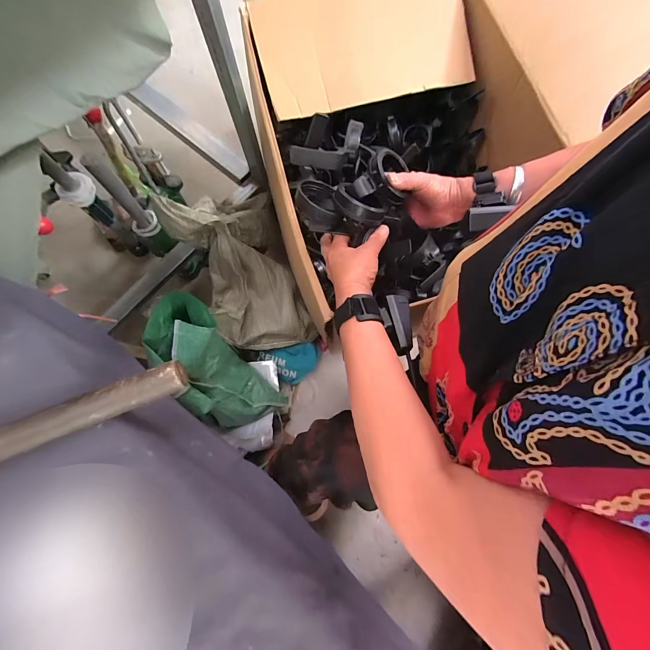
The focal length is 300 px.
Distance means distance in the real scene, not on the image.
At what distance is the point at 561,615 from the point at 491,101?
0.835 metres

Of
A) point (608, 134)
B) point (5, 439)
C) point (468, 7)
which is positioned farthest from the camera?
point (468, 7)

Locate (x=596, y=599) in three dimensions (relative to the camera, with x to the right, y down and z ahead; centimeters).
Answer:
(10.6, 10.7, 11.5)

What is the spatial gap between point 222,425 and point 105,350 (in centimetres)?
30.7

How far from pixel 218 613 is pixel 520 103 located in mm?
954

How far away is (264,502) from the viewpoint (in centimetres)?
33.3

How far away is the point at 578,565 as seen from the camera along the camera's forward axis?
0.124 meters

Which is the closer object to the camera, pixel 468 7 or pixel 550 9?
pixel 468 7

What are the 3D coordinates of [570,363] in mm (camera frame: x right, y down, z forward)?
(125, 20, 151)

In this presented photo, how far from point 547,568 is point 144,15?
0.582 m

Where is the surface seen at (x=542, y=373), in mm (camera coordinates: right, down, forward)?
(122, 27, 166)

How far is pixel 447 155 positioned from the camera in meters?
0.722

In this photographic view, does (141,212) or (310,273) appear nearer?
(310,273)

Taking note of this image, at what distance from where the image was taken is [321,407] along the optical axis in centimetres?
71.5

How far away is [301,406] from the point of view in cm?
70.6

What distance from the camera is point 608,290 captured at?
150 millimetres

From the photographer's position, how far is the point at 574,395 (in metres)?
0.140

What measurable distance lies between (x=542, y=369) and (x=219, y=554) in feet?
0.929

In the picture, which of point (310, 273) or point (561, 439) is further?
point (310, 273)

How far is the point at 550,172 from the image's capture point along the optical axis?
36.0cm

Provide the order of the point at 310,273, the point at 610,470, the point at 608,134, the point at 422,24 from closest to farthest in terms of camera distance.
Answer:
the point at 610,470
the point at 608,134
the point at 310,273
the point at 422,24

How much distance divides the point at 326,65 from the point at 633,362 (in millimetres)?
893

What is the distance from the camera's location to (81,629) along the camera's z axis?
0.765 ft
